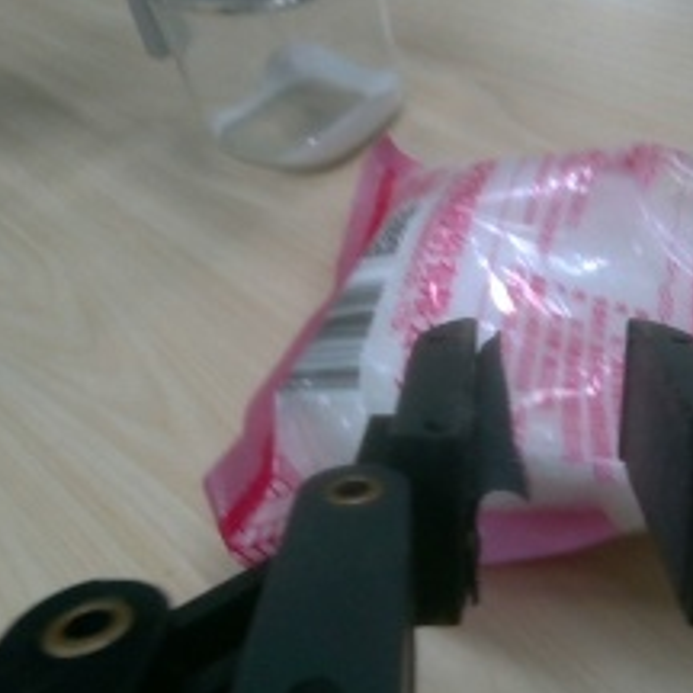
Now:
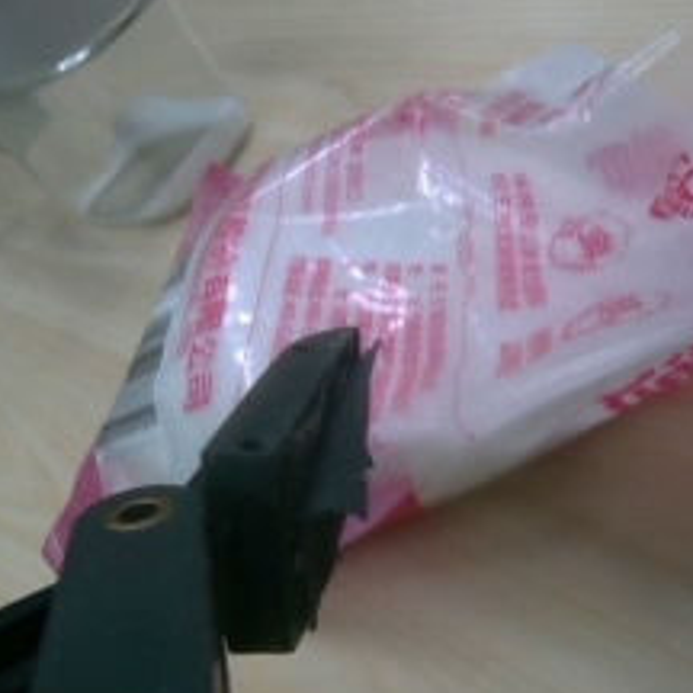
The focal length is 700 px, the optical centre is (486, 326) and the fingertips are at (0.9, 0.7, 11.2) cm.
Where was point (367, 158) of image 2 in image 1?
[591, 191]
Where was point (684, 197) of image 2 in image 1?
out of view
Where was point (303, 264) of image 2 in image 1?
[521, 276]
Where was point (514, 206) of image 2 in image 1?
out of view
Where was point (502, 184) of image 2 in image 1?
out of view
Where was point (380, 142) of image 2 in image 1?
[605, 179]
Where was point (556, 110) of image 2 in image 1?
out of view
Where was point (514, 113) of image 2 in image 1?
out of view
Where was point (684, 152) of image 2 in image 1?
out of view
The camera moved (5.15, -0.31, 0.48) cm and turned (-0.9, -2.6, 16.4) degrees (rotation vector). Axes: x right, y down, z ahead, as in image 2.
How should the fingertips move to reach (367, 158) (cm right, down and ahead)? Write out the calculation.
Same point in image 1: (591, 191)
Lens distortion: small
Without the rotation = (591, 191) rotated by (0.9, 2.6, -16.4) degrees = (579, 150)
Shift in x = 579 - 367 = 212 px
Pixels from centre = 579 - 486 = 93 px
Depth = (focal length * move right - pixels from centre * move ahead) / shift = (700 * 5.15 - 93 * 0.48) / 212 = (3605 - 44.64) / 212 = 3560.36 / 212 = 16.8 cm
Right of the camera = (x - centre x) * depth / focal length = (367 - 486) * 16.8 / 700 = -2.9 cm
Down from the camera = (y - centre y) * depth / focal length = (158 - 326) * 16.8 / 700 = -4.0 cm
From the fingertips = (right, down, depth) - fingertips = (-2.9, -4.0, 16.8) - (0.9, 0.7, 11.2) = (-3.8, -4.7, 5.6) cm
Between the fingers? no
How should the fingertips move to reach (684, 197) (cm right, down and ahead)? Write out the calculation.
Same point in image 1: out of view, so can't triangulate
Estimated depth: about 14.6 cm
Right of the camera = (x - centre x) * depth / focal length = (684 - 486) * 14.6 / 700 = 4.1 cm
Down from the camera = (y - centre y) * depth / focal length = (197 - 326) * 14.6 / 700 = -2.7 cm
From the fingertips = (right, down, depth) - fingertips = (4.1, -2.7, 14.6) - (0.9, 0.7, 11.2) = (3.2, -3.4, 3.4) cm
Between the fingers? no
